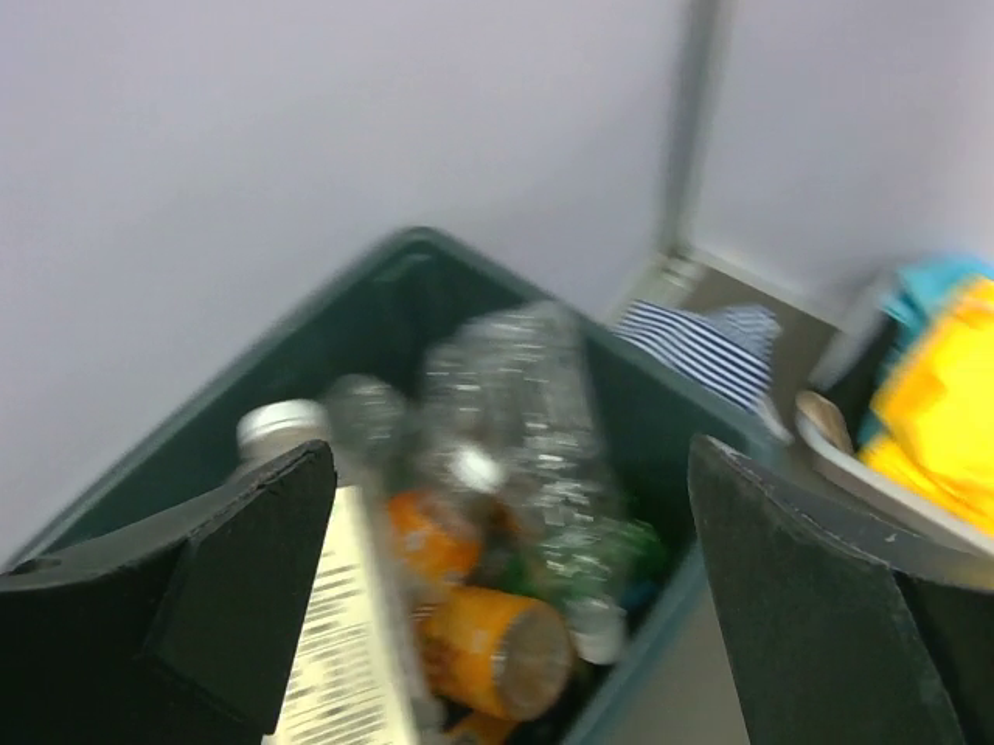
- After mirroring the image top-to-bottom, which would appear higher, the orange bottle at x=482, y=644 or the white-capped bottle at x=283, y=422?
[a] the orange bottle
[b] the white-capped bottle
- a
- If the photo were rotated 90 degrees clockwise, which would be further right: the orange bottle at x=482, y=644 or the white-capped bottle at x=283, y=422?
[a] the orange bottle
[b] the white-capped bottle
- b
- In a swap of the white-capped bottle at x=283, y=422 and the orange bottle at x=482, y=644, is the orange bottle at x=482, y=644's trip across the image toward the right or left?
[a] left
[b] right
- a
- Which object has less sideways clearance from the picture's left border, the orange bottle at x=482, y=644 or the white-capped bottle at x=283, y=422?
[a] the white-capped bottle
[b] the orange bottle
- a
